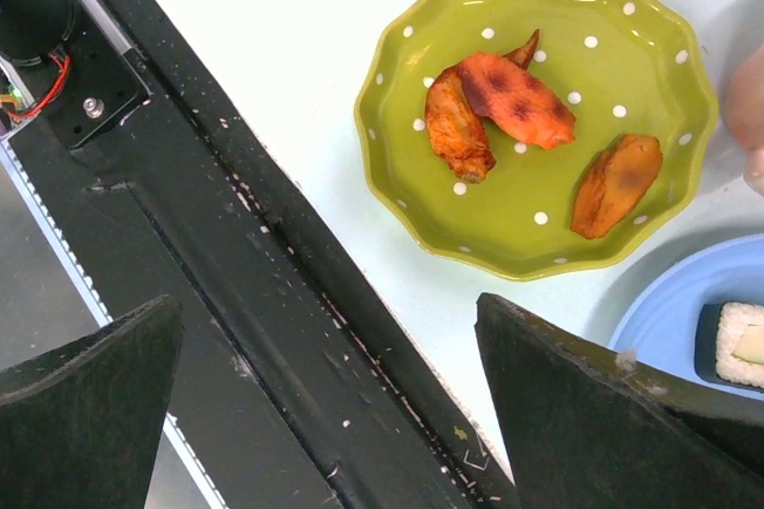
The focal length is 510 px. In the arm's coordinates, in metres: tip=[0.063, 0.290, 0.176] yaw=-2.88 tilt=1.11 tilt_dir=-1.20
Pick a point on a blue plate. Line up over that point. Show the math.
Blue plate: pixel (758, 269)
Where the gripper would land: (388, 331)
Gap right in the picture ≈ 0.197 m
Gap up in the picture ≈ 0.029 m
Picture right, in the arm's axes = (cos(yaw), sin(yaw)) = (cos(-2.88), sin(-2.88)) = (-0.966, -0.259)
Picture up, in the arm's axes = (-sin(yaw), cos(yaw)) = (0.259, -0.966)
Move = gap right × picture right + gap up × picture up = 0.197 × (-0.966, -0.259) + 0.029 × (0.259, -0.966) = (-0.183, -0.079) m
Target = tip + move = (0.063, 0.290) + (-0.183, -0.079) = (-0.120, 0.211) m
Length of the move = √((-0.183)² + (-0.079)²) = 0.199 m
Lined up before moving (within 0.02 m)? 0.199 ≥ 0.02, so no
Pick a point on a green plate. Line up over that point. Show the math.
Green plate: pixel (616, 63)
Where the gripper would land: (388, 331)
Gap right in the picture ≈ 0.141 m
Gap up in the picture ≈ 0.153 m
Picture right, in the arm's axes = (cos(yaw), sin(yaw)) = (cos(-2.88), sin(-2.88)) = (-0.966, -0.259)
Picture up, in the arm's axes = (-sin(yaw), cos(yaw)) = (0.259, -0.966)
Move = gap right × picture right + gap up × picture up = 0.141 × (-0.966, -0.259) + 0.153 × (0.259, -0.966) = (-0.097, -0.184) m
Target = tip + move = (0.063, 0.290) + (-0.097, -0.184) = (-0.034, 0.106) m
Length of the move = √((-0.097)² + (-0.184)²) = 0.208 m
Lined up before moving (within 0.02 m)? 0.208 ≥ 0.02, so no
